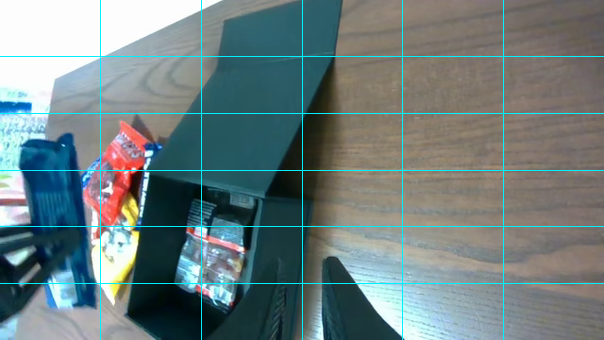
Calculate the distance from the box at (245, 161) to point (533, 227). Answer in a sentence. The Euclidean distance from the box at (245, 161) to point (533, 227) measures 9.6 inches.
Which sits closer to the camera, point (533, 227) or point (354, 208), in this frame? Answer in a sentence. Of point (354, 208) and point (533, 227), the one nearer the lens is point (533, 227).
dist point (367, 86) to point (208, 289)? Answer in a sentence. The 3D distance between point (367, 86) and point (208, 289) comes to 12.3 inches.
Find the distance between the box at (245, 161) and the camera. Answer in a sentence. Looking through the camera, the box at (245, 161) is about 11.9 inches away.
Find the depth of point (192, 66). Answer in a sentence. In this image, the depth of point (192, 66) is roughly 19.5 inches.
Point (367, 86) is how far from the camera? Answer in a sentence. The camera's distance to point (367, 86) comes out to 12.3 inches.
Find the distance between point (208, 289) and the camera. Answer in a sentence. In camera coordinates, point (208, 289) has a depth of 15.3 inches.
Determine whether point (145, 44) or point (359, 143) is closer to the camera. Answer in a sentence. Of point (145, 44) and point (359, 143), nearest the camera position is point (359, 143).
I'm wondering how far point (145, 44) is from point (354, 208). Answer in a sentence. Measured in 3D, the distance from point (354, 208) to point (145, 44) is 21.2 inches.
